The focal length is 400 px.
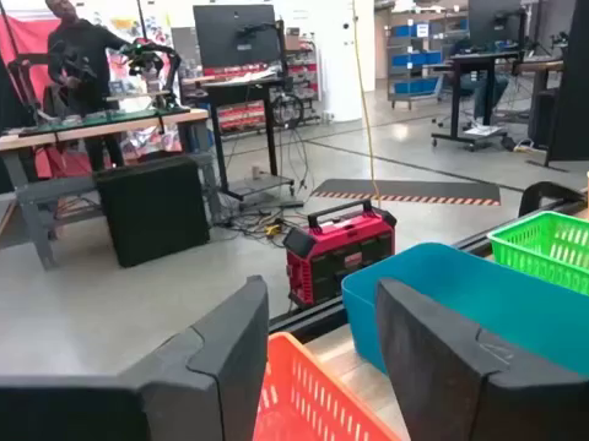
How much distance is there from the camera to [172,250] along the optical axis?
255.4 cm

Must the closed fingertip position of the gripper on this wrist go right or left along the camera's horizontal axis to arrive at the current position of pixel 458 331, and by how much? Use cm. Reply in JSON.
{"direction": "right", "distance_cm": 2.2}

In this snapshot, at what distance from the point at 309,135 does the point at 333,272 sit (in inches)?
160.76

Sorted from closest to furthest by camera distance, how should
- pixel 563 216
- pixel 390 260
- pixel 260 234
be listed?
pixel 390 260, pixel 563 216, pixel 260 234

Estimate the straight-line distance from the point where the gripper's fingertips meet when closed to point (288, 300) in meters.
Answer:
1.868

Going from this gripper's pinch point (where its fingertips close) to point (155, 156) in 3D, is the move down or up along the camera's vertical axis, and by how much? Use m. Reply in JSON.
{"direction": "up", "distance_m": 0.457}

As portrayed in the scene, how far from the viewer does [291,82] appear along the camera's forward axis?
3.004 metres

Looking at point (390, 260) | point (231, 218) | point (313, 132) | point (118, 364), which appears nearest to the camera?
point (390, 260)

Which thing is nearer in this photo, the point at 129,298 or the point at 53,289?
the point at 129,298

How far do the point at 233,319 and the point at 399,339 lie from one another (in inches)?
1.47

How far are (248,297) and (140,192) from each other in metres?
2.428

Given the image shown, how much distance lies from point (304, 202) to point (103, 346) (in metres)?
1.889

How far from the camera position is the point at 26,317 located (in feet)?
6.625

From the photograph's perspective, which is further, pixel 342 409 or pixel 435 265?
pixel 435 265

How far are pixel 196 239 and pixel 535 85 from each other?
3567 millimetres

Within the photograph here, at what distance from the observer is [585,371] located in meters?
0.296

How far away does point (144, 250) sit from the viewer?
2451mm

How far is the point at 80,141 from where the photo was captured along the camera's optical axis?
2.593 m

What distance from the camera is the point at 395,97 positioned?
20.179ft

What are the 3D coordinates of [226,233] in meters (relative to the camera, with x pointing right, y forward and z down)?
(-0.484, 2.801, 0.092)

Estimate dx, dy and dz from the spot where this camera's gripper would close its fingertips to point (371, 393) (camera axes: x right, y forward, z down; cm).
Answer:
(5.1, 19.7, 11.4)

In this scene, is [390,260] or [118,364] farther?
[118,364]

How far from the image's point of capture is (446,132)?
4.639 metres

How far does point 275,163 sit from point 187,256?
1.366 meters

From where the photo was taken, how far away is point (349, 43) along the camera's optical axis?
5884 millimetres

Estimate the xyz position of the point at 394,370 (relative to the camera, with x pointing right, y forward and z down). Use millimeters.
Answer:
(23, 91, 35)

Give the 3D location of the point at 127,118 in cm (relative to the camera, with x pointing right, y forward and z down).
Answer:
(-97.4, 228.3, -59.4)
